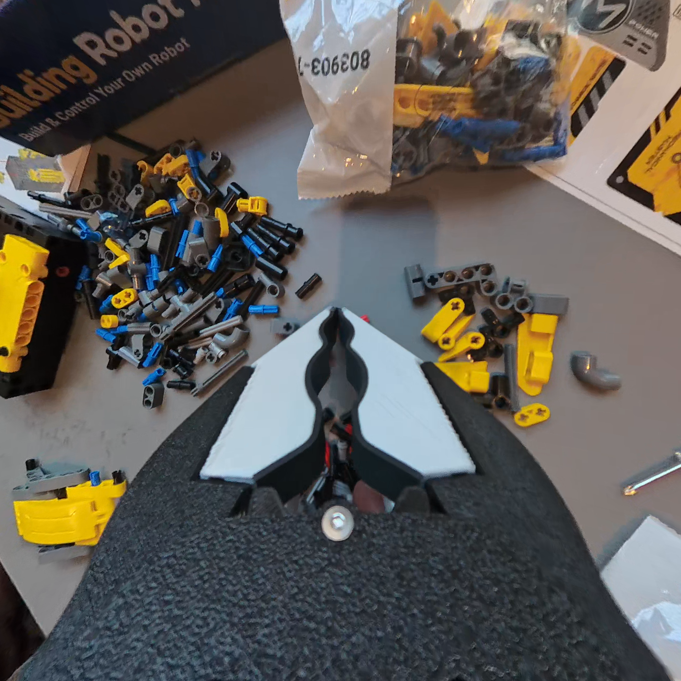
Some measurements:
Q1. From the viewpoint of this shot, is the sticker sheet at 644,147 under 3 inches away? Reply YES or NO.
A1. NO

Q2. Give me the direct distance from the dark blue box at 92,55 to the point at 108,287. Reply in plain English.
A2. A string stretched from the dark blue box at 92,55 to the point at 108,287 would measure 4.2 inches.

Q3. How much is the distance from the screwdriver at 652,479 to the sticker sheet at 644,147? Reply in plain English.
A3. From the screwdriver at 652,479 to the sticker sheet at 644,147 it is 5.7 inches.

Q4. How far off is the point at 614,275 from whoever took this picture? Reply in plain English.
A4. The point at 614,275 lies at roughly 5.1 inches from the camera.

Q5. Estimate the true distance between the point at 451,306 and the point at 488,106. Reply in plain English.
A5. The Euclidean distance from the point at 451,306 to the point at 488,106 measures 3.1 inches.

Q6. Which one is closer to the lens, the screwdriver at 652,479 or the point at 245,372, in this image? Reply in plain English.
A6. Of the point at 245,372 and the screwdriver at 652,479, the one nearer the lens is the point at 245,372.

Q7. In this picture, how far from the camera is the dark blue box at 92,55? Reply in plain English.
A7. The dark blue box at 92,55 has a depth from the camera of 5.0 inches.

